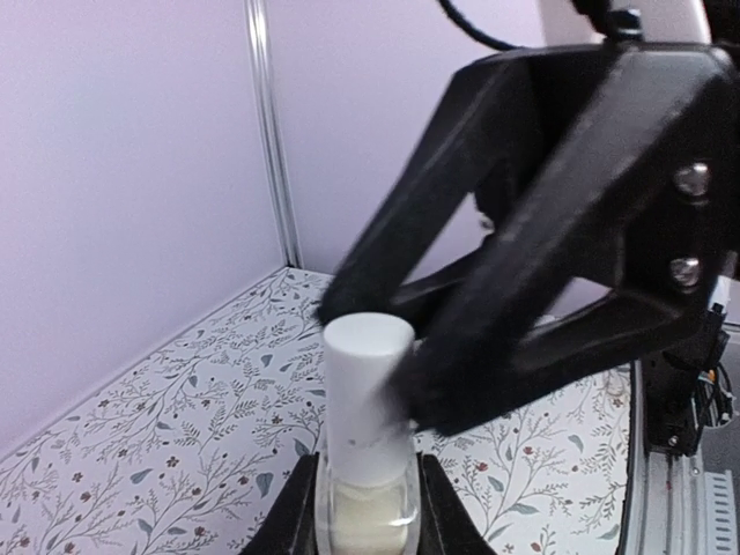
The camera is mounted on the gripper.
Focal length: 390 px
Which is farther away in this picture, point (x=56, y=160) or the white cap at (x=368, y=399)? point (x=56, y=160)
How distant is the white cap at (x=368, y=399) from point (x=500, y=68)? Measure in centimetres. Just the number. 8.1
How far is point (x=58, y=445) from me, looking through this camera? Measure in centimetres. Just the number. 40.3
